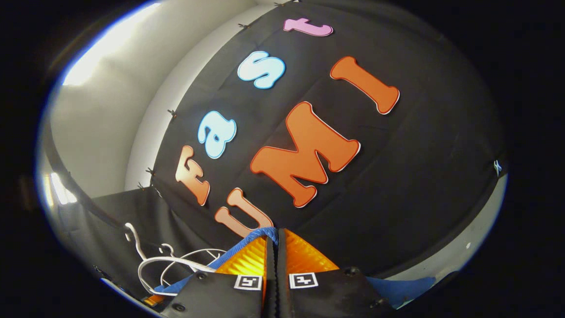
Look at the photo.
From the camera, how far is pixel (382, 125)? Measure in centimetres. 50.0 cm
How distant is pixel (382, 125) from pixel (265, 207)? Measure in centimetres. 62.0 cm
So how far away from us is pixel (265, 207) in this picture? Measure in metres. 0.660 m
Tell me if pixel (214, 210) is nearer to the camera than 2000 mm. Yes
